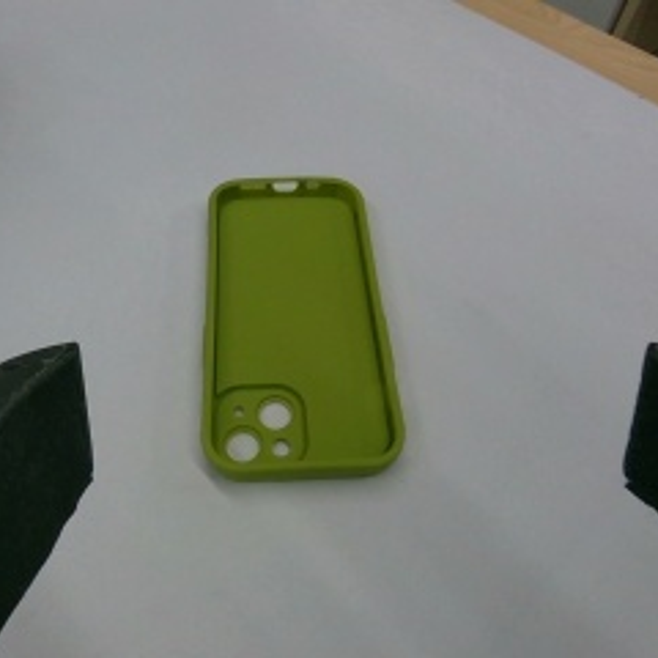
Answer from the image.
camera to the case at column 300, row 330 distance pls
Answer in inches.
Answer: Looks like 10.2 inches.
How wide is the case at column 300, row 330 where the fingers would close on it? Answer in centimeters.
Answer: I'd say 7.7 centimeters.
